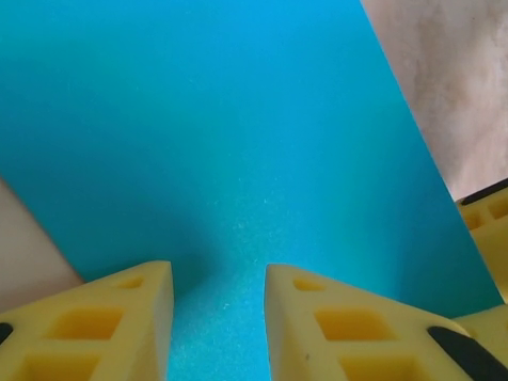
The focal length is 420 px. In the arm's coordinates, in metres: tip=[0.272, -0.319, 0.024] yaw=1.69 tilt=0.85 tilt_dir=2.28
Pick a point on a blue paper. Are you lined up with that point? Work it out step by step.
Blue paper: pixel (147, 41)
Where the gripper would land, going straight down: (198, 274)
Gap right in the image ≈ -0.014 m
Gap up in the image ≈ 0.053 m
Image right, in the arm's axes = (cos(yaw), sin(yaw)) = (cos(1.69), sin(1.69)) = (-0.119, 0.993)
Image up, in the arm's axes = (-sin(yaw), cos(yaw)) = (-0.993, -0.119)
Move = gap right × image right + gap up × image up = -0.014 × (-0.119, 0.993) + 0.053 × (-0.993, -0.119) = (-0.051, -0.020) m
New position = tip + move = (0.272, -0.319) + (-0.051, -0.020) = (0.221, -0.339) m
Distance to move = √((-0.051)² + (-0.020)²) = 0.055 m
Lined up (within 0.02 m)? 0.055 ≥ 0.02, so no
